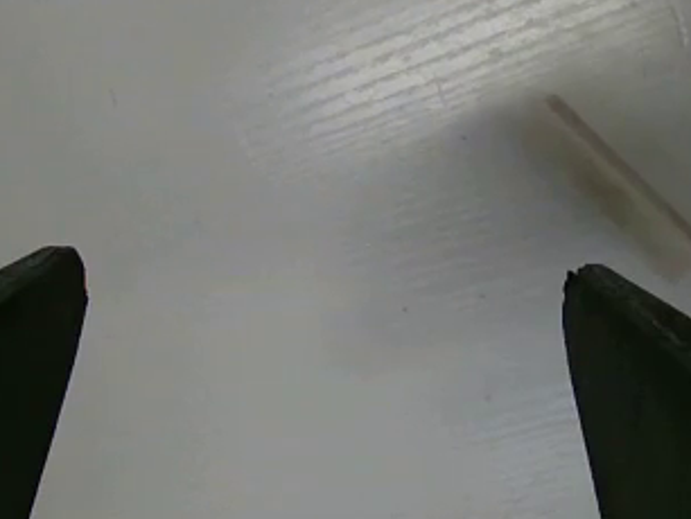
(1) Would you say the surface at (606, 292) is behind the surface at (193, 506), depth-wise, from the camera's view?
Solution: No.
(2) Kindly provide the distance between the surface at (583, 289) and the surface at (475, 450). (Unit: m) Round it.
Solution: 0.14 m.
(3) Would the surface at (583, 289) be more than 0.3 m from the camera in this shot?
Solution: No.
(4) The surface at (475, 450) — depth? (Unit: m) Round it.
Solution: 0.27 m.
(5) Please compute the straight-line distance between the surface at (326, 477) and the surface at (640, 80). (Unit: m) Round it.
Solution: 0.16 m.
(6) What distance is there between the surface at (606, 292) and the surface at (193, 506)? (Unit: m) Round it.
Solution: 0.23 m.
